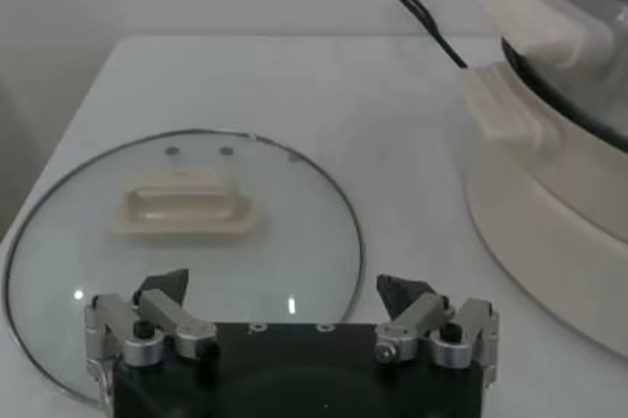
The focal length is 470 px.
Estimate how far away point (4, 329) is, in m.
0.32
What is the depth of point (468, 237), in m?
0.38
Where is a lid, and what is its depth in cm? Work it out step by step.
Position in the image: (210, 201)
Endpoints: (6, 307), (343, 196)
Span in pixels = sqrt((343 - 6)^2 + (307 - 196)^2) = 355 px
True span ≈ 27.7 cm
Distance from the camera = focal length * true span / span in pixels = 470 * 27.7 / 355 = 36.7 cm
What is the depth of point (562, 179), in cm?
28.0
